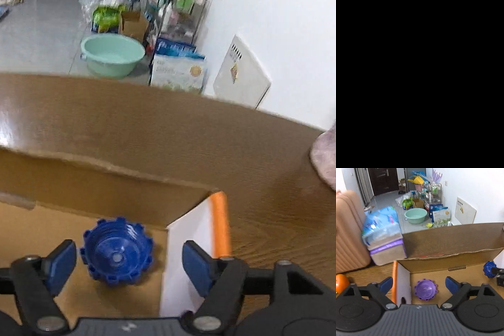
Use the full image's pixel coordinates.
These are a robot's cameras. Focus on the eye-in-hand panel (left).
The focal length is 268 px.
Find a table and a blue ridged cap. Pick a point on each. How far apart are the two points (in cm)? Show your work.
Table: pixel (290, 229), depth ≈ 25.9 cm
Blue ridged cap: pixel (117, 252), depth ≈ 19.7 cm
Gap across the image ≈ 19.1 cm
Depth gap = 25.9 - 19.7 = 6.2 cm
Distance = √(gap across the image² + depth gap²) = √(19.1² + 6.2²) = 20.1 cm
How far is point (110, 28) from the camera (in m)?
1.94
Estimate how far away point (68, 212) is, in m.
0.22
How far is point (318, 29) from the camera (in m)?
0.54
